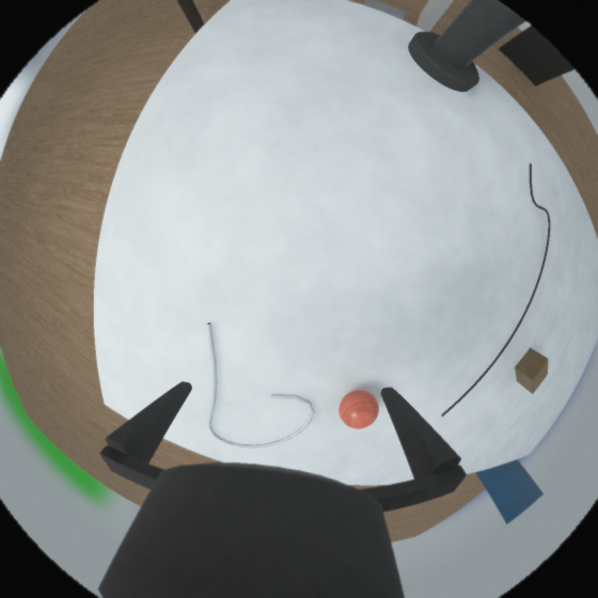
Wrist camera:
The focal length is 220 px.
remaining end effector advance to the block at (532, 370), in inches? 2.6
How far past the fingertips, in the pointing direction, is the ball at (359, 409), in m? 0.054
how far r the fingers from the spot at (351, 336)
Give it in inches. 3.9
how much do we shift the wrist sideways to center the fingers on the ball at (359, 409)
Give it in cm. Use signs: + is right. +6.0
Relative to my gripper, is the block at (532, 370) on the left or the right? right
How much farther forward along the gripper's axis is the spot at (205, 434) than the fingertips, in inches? 3.5
